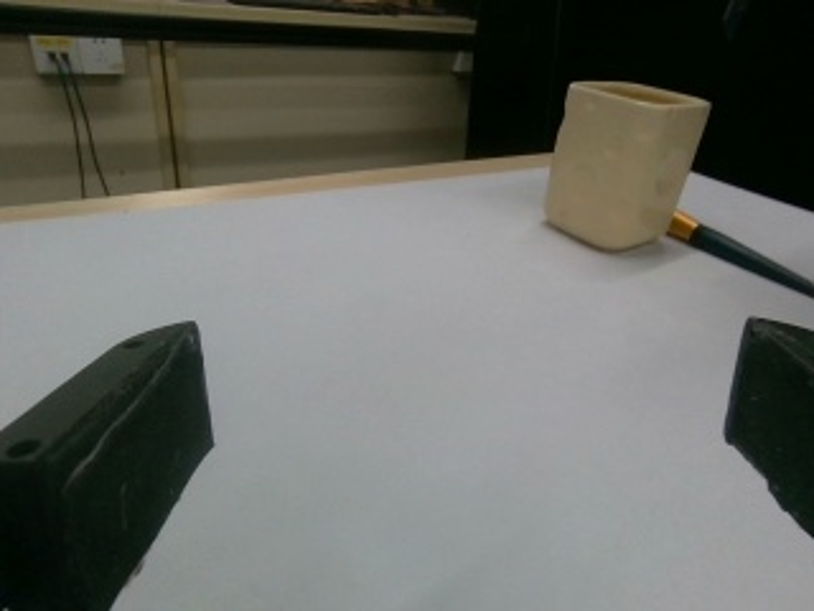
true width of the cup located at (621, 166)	10 cm
